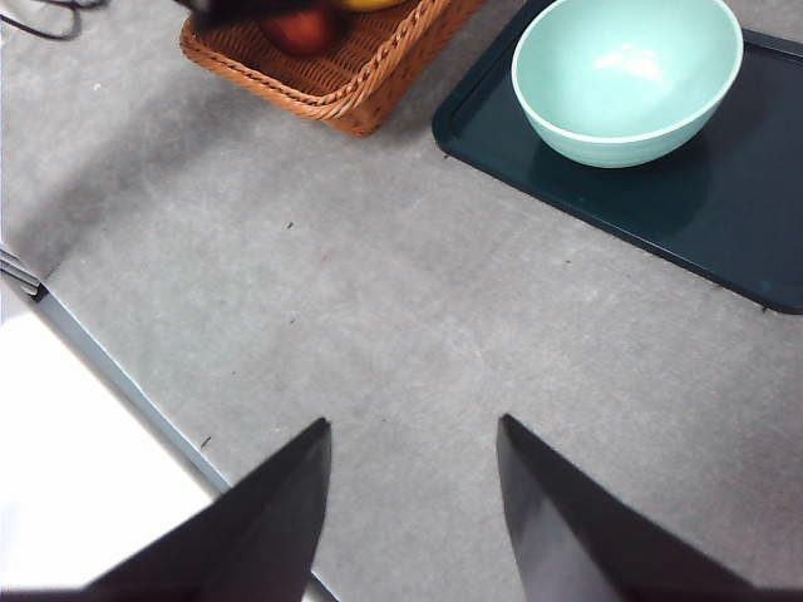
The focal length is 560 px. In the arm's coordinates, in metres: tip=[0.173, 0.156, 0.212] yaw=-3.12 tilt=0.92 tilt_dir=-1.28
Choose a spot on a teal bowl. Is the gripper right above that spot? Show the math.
Teal bowl: at (620, 80)
Going straight down, the gripper lands at: (534, 534)
Gap right in the picture ≈ 0.083 m
Gap up in the picture ≈ 0.270 m
Picture right, in the arm's axes = (cos(yaw), sin(yaw)) = (cos(-3.12), sin(-3.12)) = (-1.000, -0.022)
Picture up, in the arm's axes = (-sin(yaw), cos(yaw)) = (0.022, -1.000)
Move = gap right × picture right + gap up × picture up = 0.083 × (-1.000, -0.022) + 0.270 × (0.022, -1.000) = (-0.077, -0.272) m
Goal = tip + move = (0.173, 0.156) + (-0.077, -0.272) = (0.096, -0.116) m
Distance to move = √((-0.077)² + (-0.272)²) = 0.283 m
Lined up (within 0.02 m)? 0.283 ≥ 0.02, so no
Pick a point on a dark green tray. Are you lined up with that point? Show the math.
Dark green tray: at (715, 207)
Going straight down, the gripper lands at: (534, 534)
Gap right in the picture ≈ 0.119 m
Gap up in the picture ≈ 0.169 m
Picture right, in the arm's axes = (cos(yaw), sin(yaw)) = (cos(-3.12), sin(-3.12)) = (-1.000, -0.022)
Picture up, in the arm's axes = (-sin(yaw), cos(yaw)) = (0.022, -1.000)
Move = gap right × picture right + gap up × picture up = 0.119 × (-1.000, -0.022) + 0.169 × (0.022, -1.000) = (-0.115, -0.172) m
Goal = tip + move = (0.173, 0.156) + (-0.115, -0.172) = (0.058, -0.016) m
Distance to move = √((-0.115)² + (-0.172)²) = 0.207 m
Lined up (within 0.02 m)? 0.207 ≥ 0.02, so no
